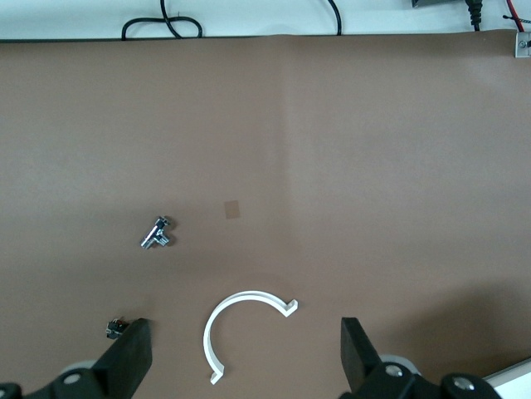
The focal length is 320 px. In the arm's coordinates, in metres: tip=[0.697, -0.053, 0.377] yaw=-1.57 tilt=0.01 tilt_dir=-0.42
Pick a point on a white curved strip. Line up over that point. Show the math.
White curved strip: at (286, 309)
Where the gripper would land: (261, 221)
Offset right in the picture ≈ 0.039 m
Offset up in the picture ≈ -0.147 m
Picture right, in the arm's axes = (cos(yaw), sin(yaw)) = (cos(-1.57), sin(-1.57)) = (0.001, -1.000)
Picture up, in the arm's axes = (-sin(yaw), cos(yaw)) = (1.000, 0.001)
Move = offset right * picture right + offset up * picture up = 0.039 * (0.001, -1.000) + (-0.147) * (1.000, 0.001) = (-0.147, -0.039) m
Target = tip + move = (0.697, -0.053) + (-0.147, -0.039) = (0.550, -0.092) m
Length of the move = sqrt((-0.147)^2 + (-0.039)^2) = 0.152 m
Lined up before moving (within 0.02 m)? 0.152 >= 0.02, so no
